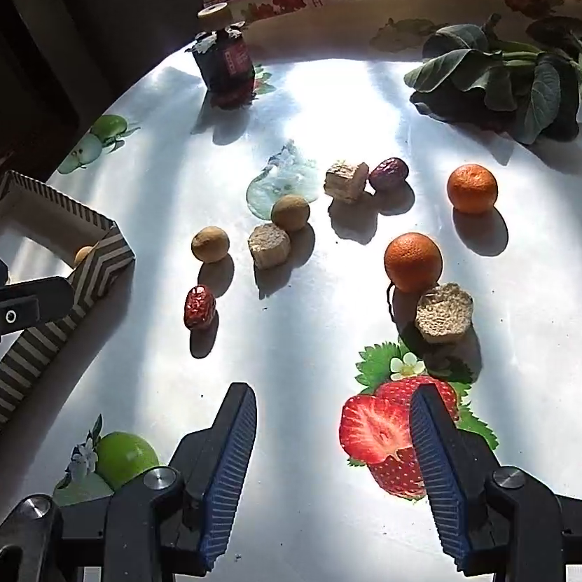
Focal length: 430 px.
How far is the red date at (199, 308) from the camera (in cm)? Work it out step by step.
Real size ~ 2.7 cm
Edge pixels: (199, 284), (199, 330)
Size in pixels = 330 - 284 = 46 px
Distance = focal length * real size / size in pixels = 430 * 2.7 / 46 = 25.2 cm
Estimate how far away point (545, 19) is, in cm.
37.3
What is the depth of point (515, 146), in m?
0.286
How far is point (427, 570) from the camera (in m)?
0.154
